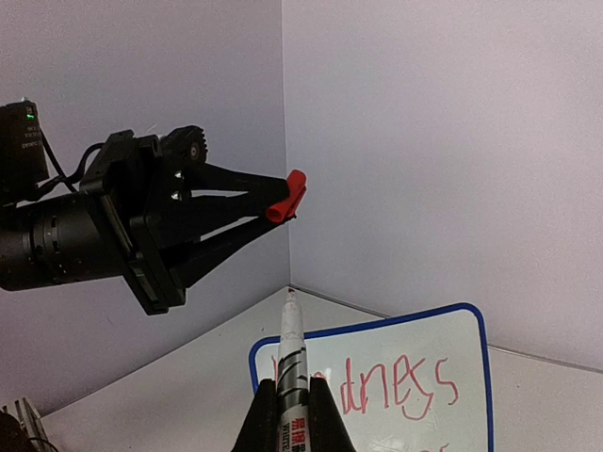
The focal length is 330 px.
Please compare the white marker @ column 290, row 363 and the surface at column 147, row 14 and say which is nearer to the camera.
That would be the white marker @ column 290, row 363.
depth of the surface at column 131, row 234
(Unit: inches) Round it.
Its depth is about 6 in.
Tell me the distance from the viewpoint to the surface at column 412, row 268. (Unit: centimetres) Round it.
About 70 cm.
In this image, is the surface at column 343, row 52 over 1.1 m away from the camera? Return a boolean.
false
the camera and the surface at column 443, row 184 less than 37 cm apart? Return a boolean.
false
